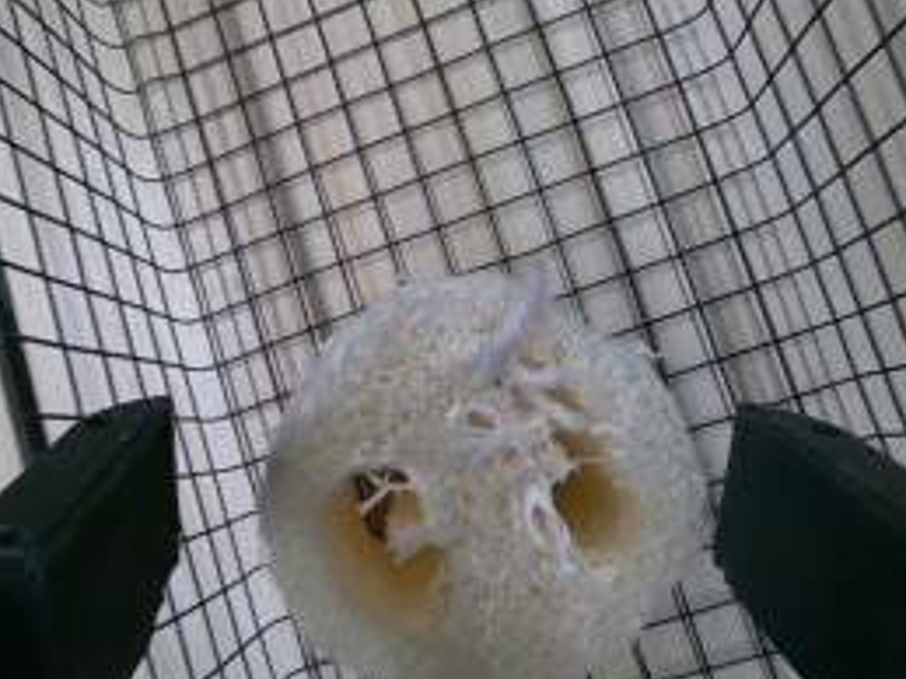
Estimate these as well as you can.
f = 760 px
distance camera the basket
198 millimeters
Hey, how wide's the loofah sponge?
56 millimeters
What's the length of the vector from the basket at <253, 141> to the loofah sponge at <484, 505>?
132 millimeters
Depth of the loofah sponge from the viewer?
104 millimeters
